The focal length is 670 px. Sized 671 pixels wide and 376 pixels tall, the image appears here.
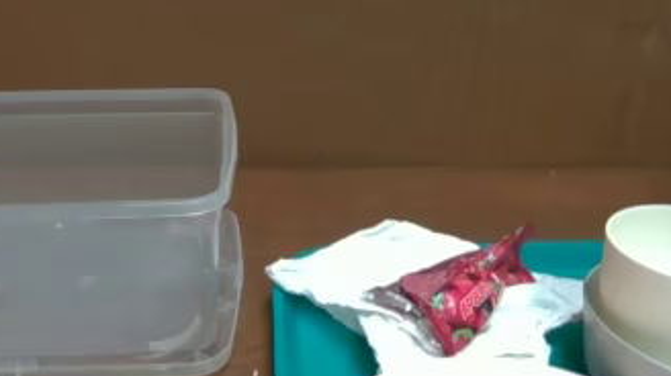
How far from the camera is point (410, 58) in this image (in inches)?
23.49

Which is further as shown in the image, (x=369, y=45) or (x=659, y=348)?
(x=369, y=45)

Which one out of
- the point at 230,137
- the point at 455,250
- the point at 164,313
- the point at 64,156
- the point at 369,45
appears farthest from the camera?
the point at 369,45

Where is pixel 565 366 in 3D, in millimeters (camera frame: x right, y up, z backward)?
(126, -99, -367)

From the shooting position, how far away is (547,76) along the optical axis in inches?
24.11

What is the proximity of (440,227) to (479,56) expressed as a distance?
16.9cm

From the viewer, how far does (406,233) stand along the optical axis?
1.454 ft

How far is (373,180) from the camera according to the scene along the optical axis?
0.60 meters

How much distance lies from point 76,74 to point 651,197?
1.685ft

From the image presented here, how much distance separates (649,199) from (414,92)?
220 mm

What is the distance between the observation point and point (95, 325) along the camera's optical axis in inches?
13.41

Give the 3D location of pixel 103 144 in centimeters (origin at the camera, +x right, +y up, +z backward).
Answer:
(-16.8, 3.1, -47.3)

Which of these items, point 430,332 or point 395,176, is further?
point 395,176

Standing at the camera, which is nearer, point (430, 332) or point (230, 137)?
point (430, 332)

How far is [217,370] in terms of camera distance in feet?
1.17

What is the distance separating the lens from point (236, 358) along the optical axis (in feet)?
1.21

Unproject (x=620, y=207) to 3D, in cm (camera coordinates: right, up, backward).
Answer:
(23.5, -1.8, -57.0)

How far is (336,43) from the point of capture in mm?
588

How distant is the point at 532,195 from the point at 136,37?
368 millimetres

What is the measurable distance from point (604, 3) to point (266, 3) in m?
0.28

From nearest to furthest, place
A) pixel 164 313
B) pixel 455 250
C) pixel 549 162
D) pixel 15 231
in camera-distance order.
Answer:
pixel 15 231 → pixel 164 313 → pixel 455 250 → pixel 549 162

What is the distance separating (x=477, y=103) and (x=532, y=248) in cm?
18.9

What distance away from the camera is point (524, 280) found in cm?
42.3
